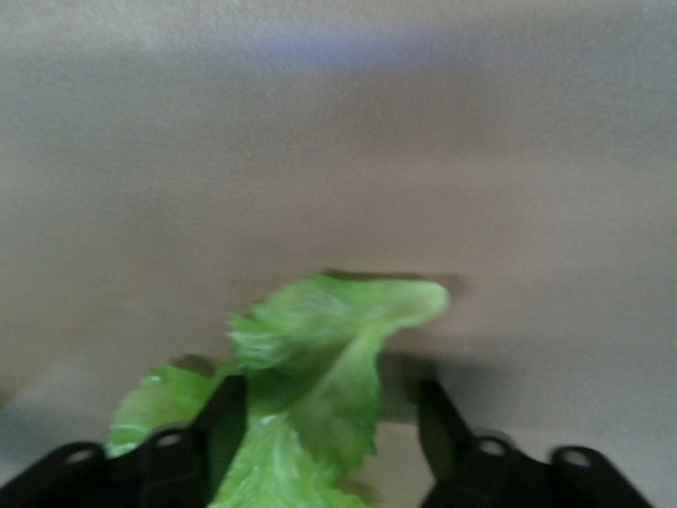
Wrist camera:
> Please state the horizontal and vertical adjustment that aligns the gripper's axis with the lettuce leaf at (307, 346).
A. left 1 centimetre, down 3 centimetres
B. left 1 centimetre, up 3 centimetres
B.
